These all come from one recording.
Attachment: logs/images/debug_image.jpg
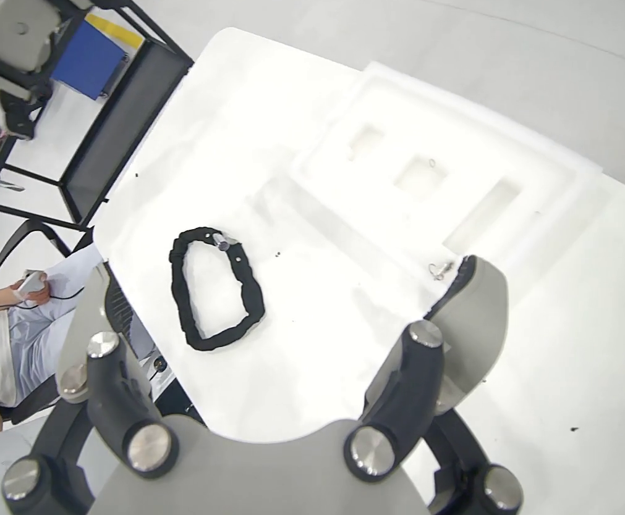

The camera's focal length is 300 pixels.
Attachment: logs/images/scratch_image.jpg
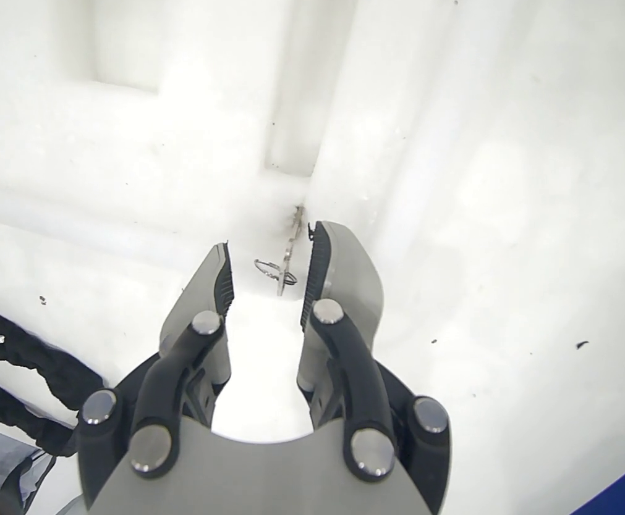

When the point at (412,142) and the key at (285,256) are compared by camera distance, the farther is the key at (285,256).
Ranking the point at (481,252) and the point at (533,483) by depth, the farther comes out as the point at (533,483).
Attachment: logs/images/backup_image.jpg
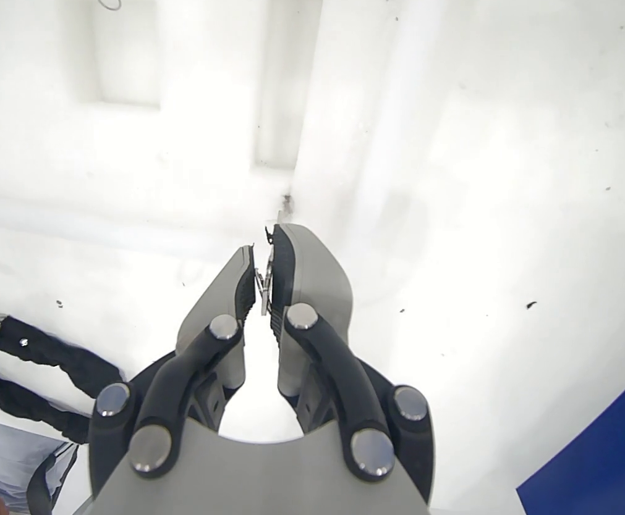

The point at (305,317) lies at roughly 8.8 cm from the camera.
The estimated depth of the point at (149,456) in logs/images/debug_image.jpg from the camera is 5.2 cm.
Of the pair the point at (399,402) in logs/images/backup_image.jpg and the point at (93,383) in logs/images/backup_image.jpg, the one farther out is the point at (93,383) in logs/images/backup_image.jpg.
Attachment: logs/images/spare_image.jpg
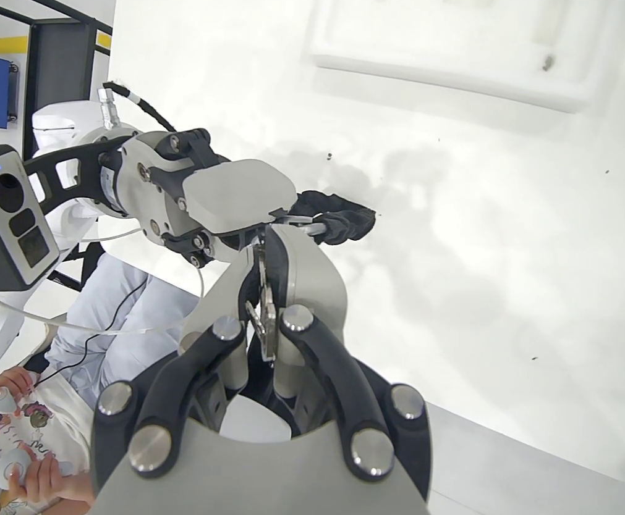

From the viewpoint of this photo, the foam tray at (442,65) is 31.9 cm away.
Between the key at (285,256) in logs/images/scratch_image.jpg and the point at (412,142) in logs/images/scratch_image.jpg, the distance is 9.4 cm.
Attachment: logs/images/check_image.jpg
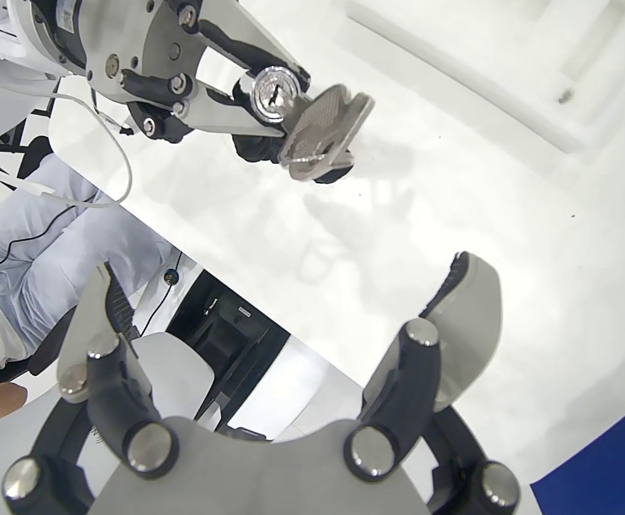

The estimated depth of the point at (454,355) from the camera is 7.9 cm.
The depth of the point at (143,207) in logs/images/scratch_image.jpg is 17.2 cm.
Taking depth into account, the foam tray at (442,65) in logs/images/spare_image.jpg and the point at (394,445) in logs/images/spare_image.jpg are 37.6 cm apart.
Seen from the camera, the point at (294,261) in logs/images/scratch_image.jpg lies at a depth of 18.8 cm.
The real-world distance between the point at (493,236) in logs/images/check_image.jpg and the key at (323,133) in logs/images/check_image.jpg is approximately 33.2 cm.
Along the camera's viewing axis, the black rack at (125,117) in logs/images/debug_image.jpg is 109.8 cm out.
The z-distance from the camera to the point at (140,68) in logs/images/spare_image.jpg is 47.8 cm.
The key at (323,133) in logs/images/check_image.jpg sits 12.9 cm from the camera.
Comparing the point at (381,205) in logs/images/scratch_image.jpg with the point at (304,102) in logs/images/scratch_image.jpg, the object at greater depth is the point at (381,205) in logs/images/scratch_image.jpg.
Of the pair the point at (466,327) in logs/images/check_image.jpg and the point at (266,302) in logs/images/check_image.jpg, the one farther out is the point at (266,302) in logs/images/check_image.jpg.
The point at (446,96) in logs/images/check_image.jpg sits 35.3 cm from the camera.
